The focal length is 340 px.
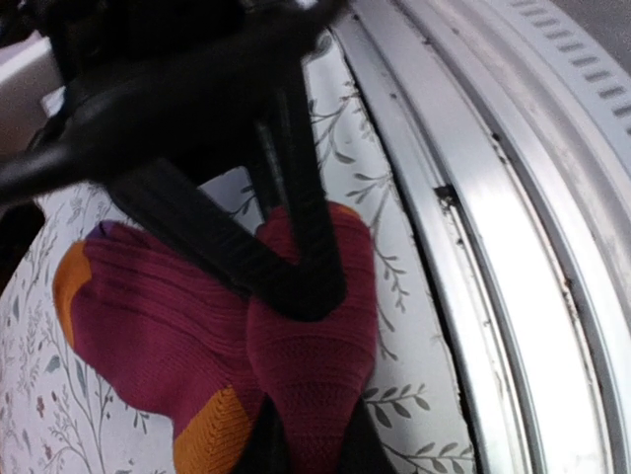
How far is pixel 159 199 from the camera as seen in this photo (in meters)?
0.072

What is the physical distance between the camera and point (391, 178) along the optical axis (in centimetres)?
12.9

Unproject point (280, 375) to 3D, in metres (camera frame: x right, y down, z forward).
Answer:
(-0.008, 0.036, 0.080)

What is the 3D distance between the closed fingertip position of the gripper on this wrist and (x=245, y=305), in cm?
4.3

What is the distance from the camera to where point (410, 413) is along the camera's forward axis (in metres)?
0.094

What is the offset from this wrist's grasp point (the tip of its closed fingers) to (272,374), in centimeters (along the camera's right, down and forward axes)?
(-1.1, -1.5, -1.3)

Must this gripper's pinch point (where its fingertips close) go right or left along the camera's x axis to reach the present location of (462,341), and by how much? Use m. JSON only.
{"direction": "right", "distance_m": 0.048}

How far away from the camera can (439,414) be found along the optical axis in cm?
9.1

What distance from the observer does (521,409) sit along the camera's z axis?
0.082 meters

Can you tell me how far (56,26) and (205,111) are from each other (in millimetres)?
44

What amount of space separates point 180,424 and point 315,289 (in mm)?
77

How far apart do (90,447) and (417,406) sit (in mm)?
184

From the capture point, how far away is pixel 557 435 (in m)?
0.072

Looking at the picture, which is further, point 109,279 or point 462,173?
point 109,279

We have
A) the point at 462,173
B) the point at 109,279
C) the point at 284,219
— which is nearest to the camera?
the point at 284,219

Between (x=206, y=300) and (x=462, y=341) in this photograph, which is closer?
(x=462, y=341)

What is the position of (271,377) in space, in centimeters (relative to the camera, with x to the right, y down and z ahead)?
(-1.1, 3.7, 8.1)

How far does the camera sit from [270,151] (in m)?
0.097

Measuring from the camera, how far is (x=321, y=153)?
147mm

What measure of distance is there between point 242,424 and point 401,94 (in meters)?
0.150

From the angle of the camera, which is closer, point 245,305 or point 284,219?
point 284,219

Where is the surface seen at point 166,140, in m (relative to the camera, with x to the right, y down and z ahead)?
(-0.034, -0.021, 0.072)

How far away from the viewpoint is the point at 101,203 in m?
0.215

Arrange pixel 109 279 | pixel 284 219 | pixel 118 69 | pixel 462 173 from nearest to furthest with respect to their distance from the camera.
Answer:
1. pixel 118 69
2. pixel 284 219
3. pixel 462 173
4. pixel 109 279

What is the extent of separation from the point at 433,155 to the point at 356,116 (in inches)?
1.65

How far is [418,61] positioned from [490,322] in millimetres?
124

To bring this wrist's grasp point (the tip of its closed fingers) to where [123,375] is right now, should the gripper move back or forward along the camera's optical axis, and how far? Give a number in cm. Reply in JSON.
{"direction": "forward", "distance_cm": 2.9}
